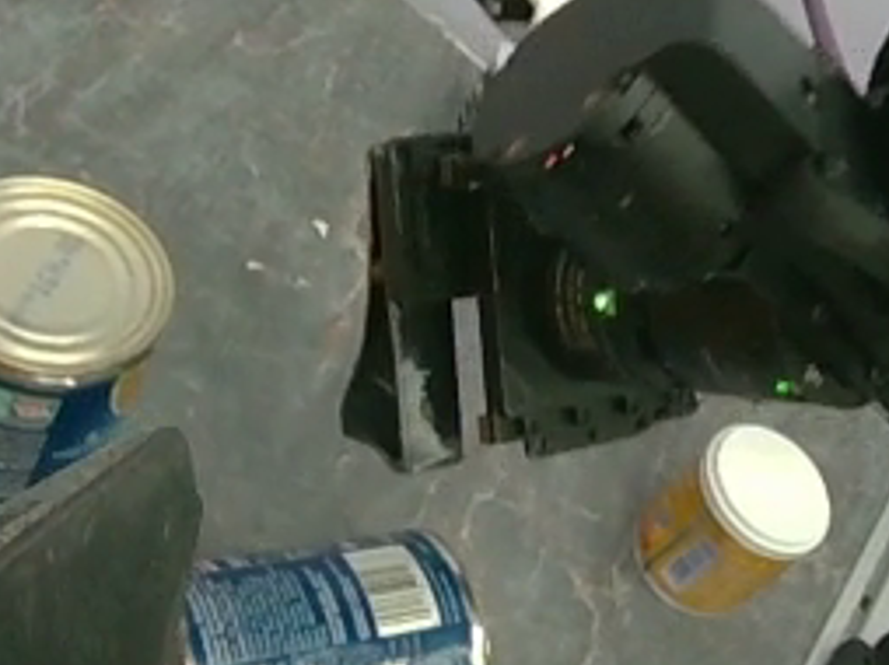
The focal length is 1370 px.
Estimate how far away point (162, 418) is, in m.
0.571
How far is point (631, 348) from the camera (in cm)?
36.9
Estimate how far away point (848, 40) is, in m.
0.767
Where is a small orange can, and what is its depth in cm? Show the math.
Pixel: (736, 519)
Edge pixels: (662, 595), (805, 452)
Size in pixels = sqrt((805 - 662)^2 + (595 - 452)^2) = 202 px
Actual size: about 9.5 cm
Depth = focal length * actual size / size in pixels = 1370 * 9.5 / 202 = 64.4 cm
